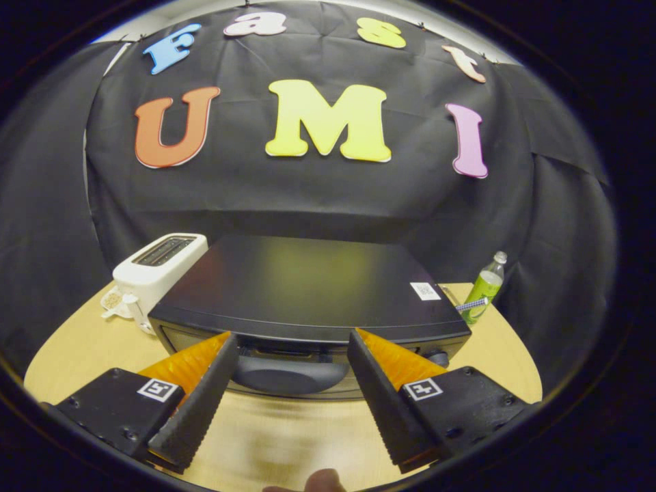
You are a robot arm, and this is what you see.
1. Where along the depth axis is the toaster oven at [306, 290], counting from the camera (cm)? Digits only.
21.5
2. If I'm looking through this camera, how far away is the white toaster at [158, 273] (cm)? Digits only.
24.9
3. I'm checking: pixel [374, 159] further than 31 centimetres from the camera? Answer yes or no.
yes
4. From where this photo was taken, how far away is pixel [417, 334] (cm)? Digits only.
16.6
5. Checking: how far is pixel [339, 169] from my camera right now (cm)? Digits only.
54.6
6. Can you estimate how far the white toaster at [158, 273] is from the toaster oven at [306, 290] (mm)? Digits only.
226
